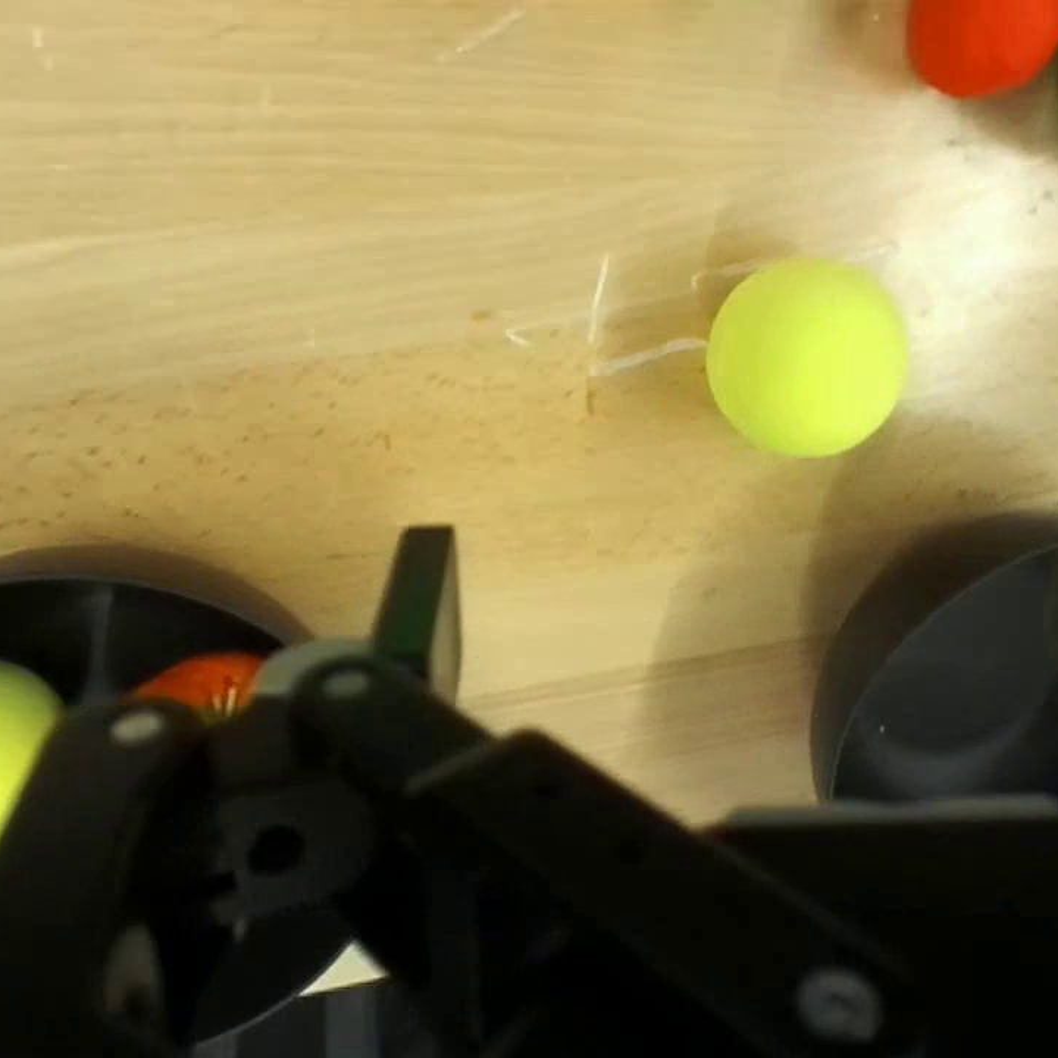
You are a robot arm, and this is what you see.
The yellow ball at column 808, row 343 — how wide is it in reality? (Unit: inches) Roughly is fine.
2 in
